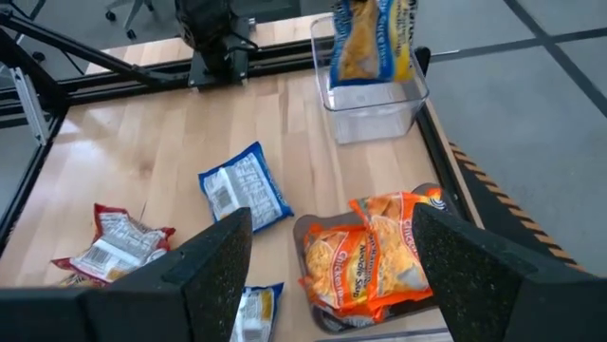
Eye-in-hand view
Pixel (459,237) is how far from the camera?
around 0.078 m
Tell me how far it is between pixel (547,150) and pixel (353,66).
around 1.455 m
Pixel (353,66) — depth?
around 0.383 m
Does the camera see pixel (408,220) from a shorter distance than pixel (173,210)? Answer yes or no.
yes
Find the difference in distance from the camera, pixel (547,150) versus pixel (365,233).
around 0.992 m
